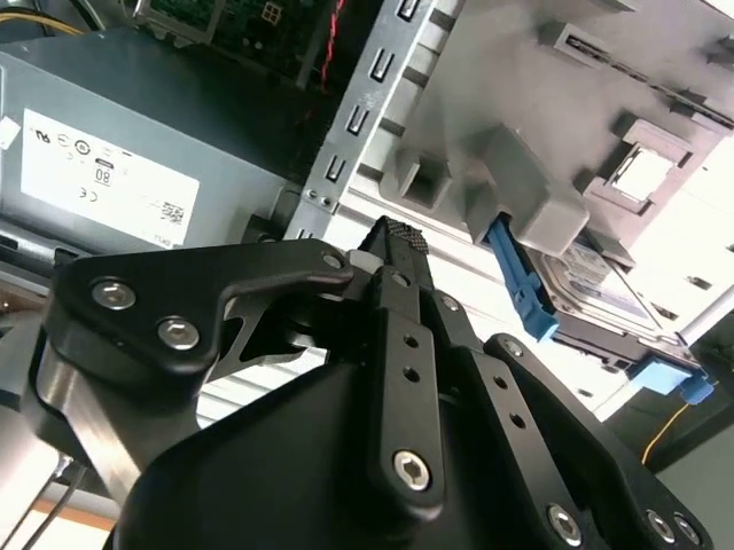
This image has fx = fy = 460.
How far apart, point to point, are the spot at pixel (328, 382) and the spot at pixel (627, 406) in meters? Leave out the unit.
1.881
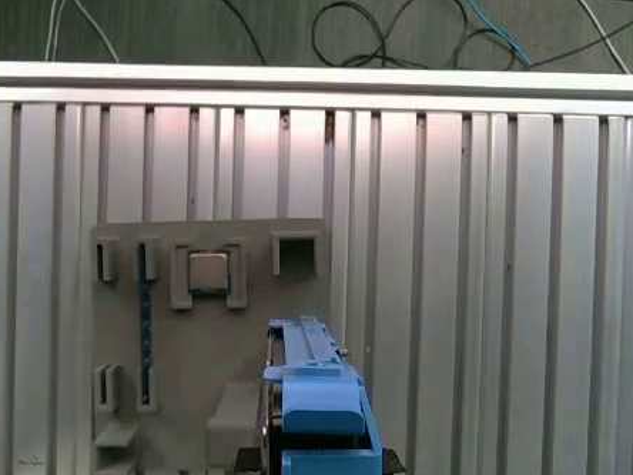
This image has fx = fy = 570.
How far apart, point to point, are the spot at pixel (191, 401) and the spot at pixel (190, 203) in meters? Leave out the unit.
0.174
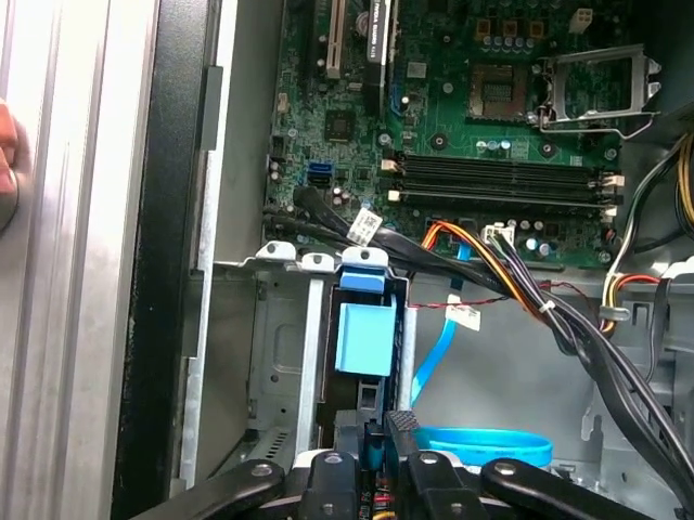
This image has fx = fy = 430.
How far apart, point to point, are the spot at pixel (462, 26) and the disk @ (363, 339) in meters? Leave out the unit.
0.257
